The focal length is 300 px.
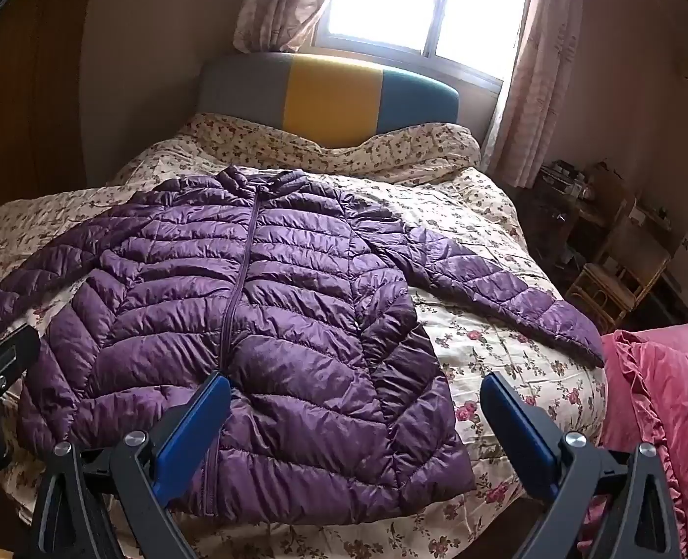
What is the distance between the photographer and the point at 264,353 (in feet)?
0.812

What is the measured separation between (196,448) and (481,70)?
1.879m

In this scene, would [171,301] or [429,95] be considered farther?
[429,95]

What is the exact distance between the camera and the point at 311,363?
255 millimetres

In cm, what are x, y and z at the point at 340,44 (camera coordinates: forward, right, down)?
(116.5, -2.8, -115.9)

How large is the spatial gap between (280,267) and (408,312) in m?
0.168

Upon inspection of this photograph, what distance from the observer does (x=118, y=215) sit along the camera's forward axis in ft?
1.317

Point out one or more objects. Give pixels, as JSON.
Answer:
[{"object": "cluttered desk", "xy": [614, 258]}, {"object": "pink quilt", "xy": [683, 405]}]

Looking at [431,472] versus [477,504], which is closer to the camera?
[431,472]

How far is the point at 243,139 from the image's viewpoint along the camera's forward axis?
1048 mm

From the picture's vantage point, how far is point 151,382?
0.204 metres

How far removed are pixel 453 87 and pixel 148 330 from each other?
1677 mm

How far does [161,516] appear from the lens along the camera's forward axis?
0.039m

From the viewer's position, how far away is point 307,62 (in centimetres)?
98.1

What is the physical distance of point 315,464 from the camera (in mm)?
194

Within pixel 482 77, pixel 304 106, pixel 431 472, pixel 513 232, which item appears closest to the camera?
pixel 431 472

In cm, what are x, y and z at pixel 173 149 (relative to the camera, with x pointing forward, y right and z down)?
(83.8, -57.4, -44.4)

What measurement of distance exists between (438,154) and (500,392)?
4.116ft
